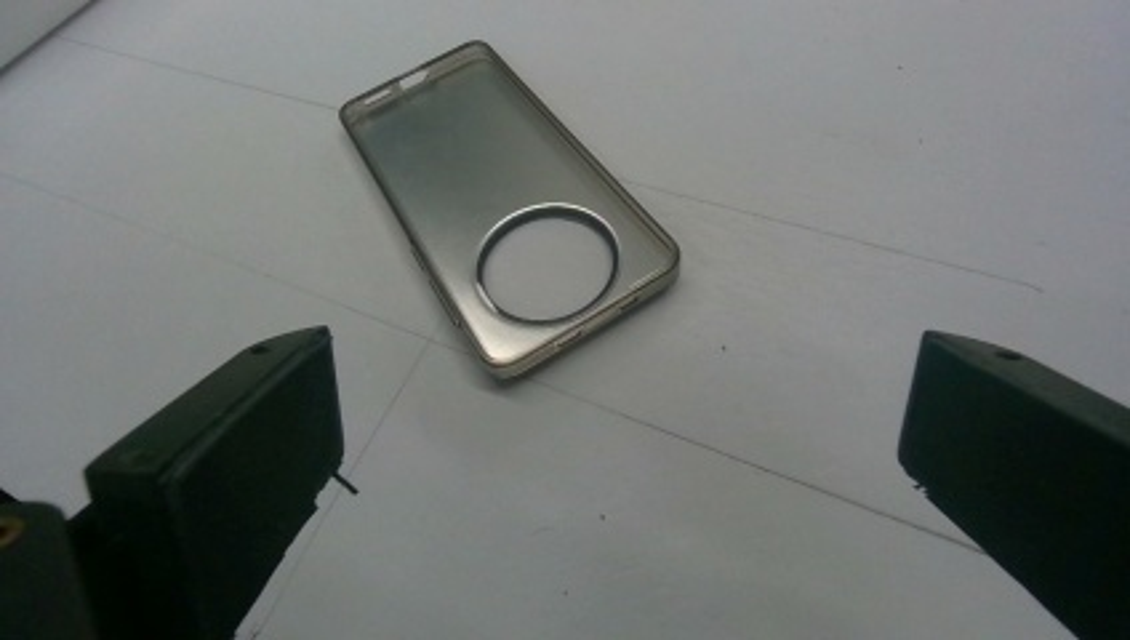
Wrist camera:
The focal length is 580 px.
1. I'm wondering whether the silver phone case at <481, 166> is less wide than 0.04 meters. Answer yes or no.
no
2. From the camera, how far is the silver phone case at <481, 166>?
25.4 centimeters
